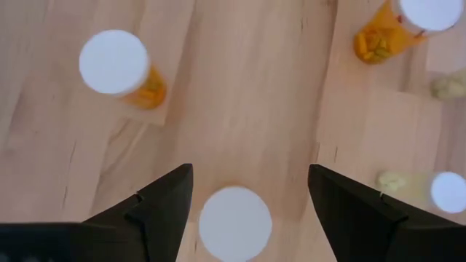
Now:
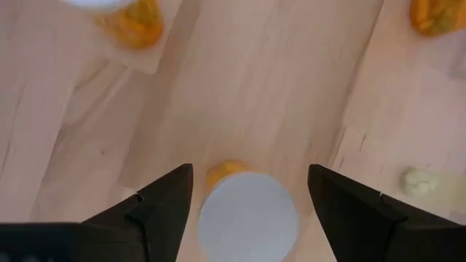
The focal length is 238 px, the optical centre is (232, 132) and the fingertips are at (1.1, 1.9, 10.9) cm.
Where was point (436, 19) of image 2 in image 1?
[374, 51]
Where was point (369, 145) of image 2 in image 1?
[341, 155]
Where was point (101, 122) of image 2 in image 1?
[129, 165]
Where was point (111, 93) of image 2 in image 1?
[134, 143]
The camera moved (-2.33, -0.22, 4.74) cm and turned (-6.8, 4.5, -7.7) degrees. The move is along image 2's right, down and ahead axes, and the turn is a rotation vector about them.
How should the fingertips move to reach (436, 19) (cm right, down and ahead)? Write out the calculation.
Same point in image 1: (374, 51)
Lens distortion: small
Corrected for the turn = (374, 51) rotated by (6.8, -4.5, 7.7) degrees = (366, 42)
Disparity in x = 366 - 436 = -70 px
Pixels from centre = 366 - 232 = 134 px
Depth = (focal length * move right - pixels from centre * move ahead) / disparity = (238 * (-2.33) - 134 * 4.74) / (-70) = (-554.54 - 635.16) / (-70) = -1189.7 / (-70) = 17.0 cm
Right of the camera ~ 14.8 cm
Down from the camera ~ -8.2 cm
Offset = (right, down, depth) - fingertips = (14.8, -8.2, 17.0) - (1.1, 1.9, 10.9) = (13.7, -10.1, 6.1) cm
Between the fingers? no
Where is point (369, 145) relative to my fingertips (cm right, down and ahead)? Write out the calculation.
Same point in image 1: (341, 155)
Lens distortion: small
Corrected for the turn = (341, 155) rotated by (6.8, -4.5, 7.7) degrees = (316, 139)
Disparity in x = 316 - 369 = -53 px
Pixels from centre = 316 - 232 = 84 px
Depth = (focal length * move right - pixels from centre * move ahead) / disparity = (238 * (-2.33) - 84 * 4.74) / (-53) = (-554.54 - 398.16) / (-53) = -952.7 / (-53) = 18.0 cm
Right of the camera = (x - centre x) * depth / focal length = (369 - 232) * 18.0 / 238 = 10.4 cm
Down from the camera = (y - centre y) * depth / focal length = (145 - 132) * 18.0 / 238 = 1.0 cm
Offset = (right, down, depth) - fingertips = (10.4, 1.0, 18.0) - (1.1, 1.9, 10.9) = (9.3, -0.9, 7.1) cm
Between the fingers? no
